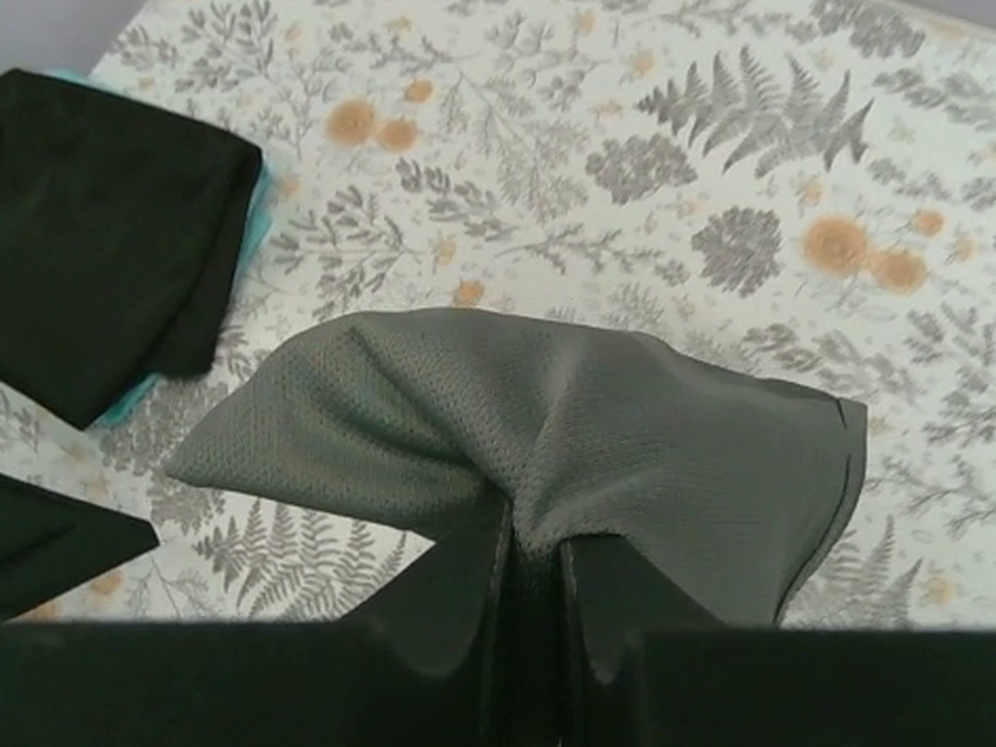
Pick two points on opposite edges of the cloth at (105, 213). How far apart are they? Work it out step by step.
True span ≈ 21.6 cm
Endpoints: (15, 387), (160, 110)
Span in the image = √((160 - 15)² + (387 - 110)²) = 313 px
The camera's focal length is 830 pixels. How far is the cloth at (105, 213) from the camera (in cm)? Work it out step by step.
Depth = focal length × true span / span in the image = 830 × 21.6 / 313 = 57.3 cm
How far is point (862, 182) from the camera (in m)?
0.530
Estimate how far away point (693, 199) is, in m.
0.548
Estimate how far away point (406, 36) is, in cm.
63.3
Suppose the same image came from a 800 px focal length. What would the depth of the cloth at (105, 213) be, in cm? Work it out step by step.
Depth = focal length × true span / span in the image = 800 × 21.6 / 313 = 55.2 cm
